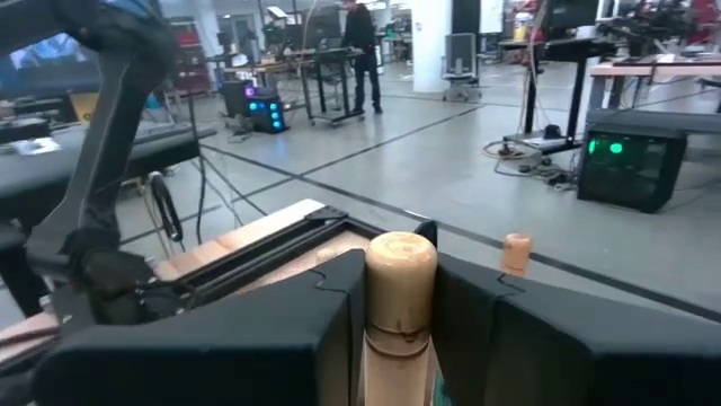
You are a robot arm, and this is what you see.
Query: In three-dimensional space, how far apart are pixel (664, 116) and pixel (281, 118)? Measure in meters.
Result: 4.10
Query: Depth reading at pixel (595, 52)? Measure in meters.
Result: 2.88
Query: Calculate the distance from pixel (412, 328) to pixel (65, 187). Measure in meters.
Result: 0.79
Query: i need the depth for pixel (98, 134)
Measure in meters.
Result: 0.41
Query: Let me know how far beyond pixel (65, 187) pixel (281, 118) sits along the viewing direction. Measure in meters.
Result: 4.36
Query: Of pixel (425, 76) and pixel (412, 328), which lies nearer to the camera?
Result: pixel (412, 328)
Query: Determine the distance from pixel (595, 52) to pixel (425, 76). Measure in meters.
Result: 3.35
